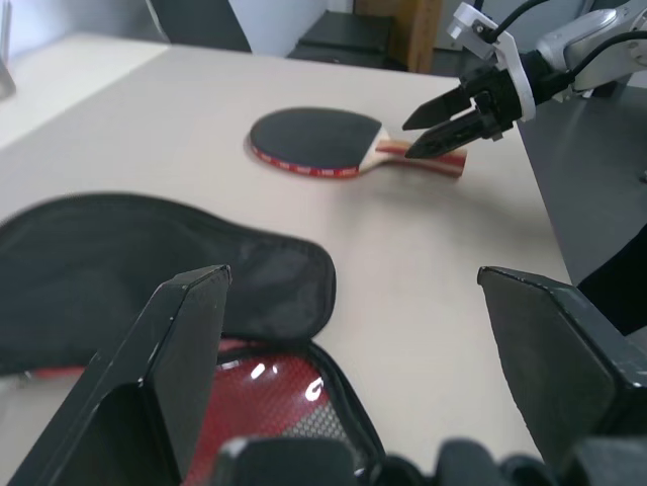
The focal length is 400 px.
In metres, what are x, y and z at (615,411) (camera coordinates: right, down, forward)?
(0.044, 0.025, 0.059)

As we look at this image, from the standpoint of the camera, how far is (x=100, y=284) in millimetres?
304

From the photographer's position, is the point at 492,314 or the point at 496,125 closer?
the point at 492,314

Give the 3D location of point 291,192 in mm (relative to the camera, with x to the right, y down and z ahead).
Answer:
(-34, -56, 418)

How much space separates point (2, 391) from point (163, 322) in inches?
10.47

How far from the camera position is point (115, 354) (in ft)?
0.20

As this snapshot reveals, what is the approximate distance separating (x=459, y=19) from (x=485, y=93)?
66 millimetres

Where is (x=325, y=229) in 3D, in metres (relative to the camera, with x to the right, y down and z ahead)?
(0.001, -0.016, 0.375)

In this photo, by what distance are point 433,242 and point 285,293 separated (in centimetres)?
14.8

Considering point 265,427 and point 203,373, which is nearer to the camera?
point 203,373

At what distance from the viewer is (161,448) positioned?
0.06 meters

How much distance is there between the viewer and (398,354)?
0.28 meters

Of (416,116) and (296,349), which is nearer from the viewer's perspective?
(296,349)

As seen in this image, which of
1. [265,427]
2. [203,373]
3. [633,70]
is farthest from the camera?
[633,70]

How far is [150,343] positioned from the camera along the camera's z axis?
2.49 inches

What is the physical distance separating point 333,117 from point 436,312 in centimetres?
31.9

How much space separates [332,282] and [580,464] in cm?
25.7

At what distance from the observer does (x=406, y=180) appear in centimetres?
43.6

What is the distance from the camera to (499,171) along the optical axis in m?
0.45

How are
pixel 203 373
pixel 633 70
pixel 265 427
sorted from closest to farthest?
pixel 203 373 < pixel 265 427 < pixel 633 70

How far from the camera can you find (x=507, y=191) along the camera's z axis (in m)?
0.42

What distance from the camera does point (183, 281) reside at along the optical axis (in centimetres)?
8.1

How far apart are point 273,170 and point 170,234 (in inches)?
5.73
